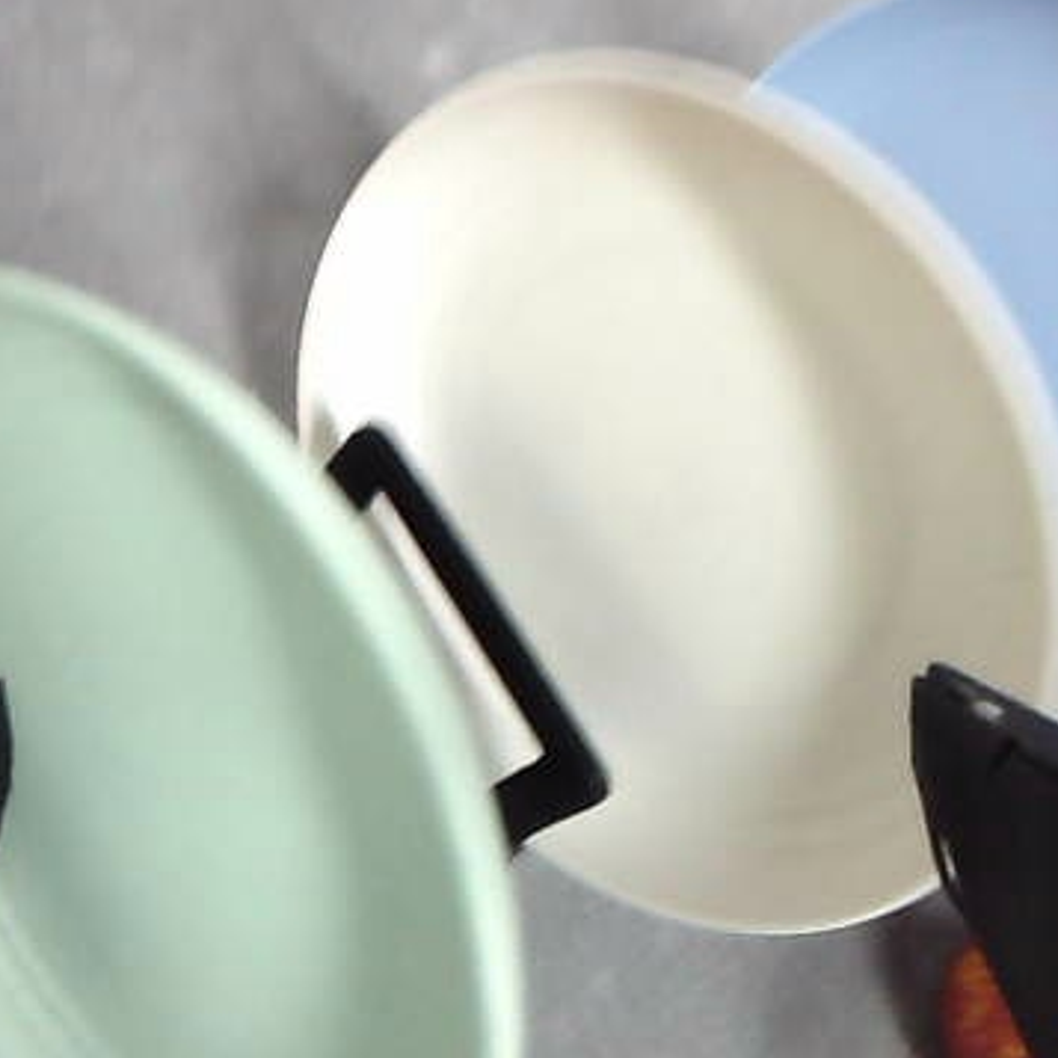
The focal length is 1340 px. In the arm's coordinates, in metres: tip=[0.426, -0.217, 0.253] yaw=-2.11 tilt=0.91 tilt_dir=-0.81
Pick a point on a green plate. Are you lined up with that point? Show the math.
Green plate: at (241, 946)
Going straight down, the gripper lands at: (245, 919)
Error right in the picture ≈ 0.002 m
Error up in the picture ≈ -0.003 m
Picture right, in the arm's axes = (cos(yaw), sin(yaw)) = (cos(-2.11), sin(-2.11)) = (-0.513, -0.858)
Picture up, in the arm's axes = (-sin(yaw), cos(yaw)) = (0.858, -0.513)
Move = error right * picture right + error up * picture up = 0.002 * (-0.513, -0.858) + (-0.003) * (0.858, -0.513) = (-0.004, 0.000) m
New position = tip + move = (0.426, -0.217) + (-0.004, 0.000) = (0.422, -0.217) m
Distance to move = sqrt((-0.004)^2 + 0.000^2) = 0.004 m
Lined up (within 0.02 m)? 0.004 < 0.02, so yes
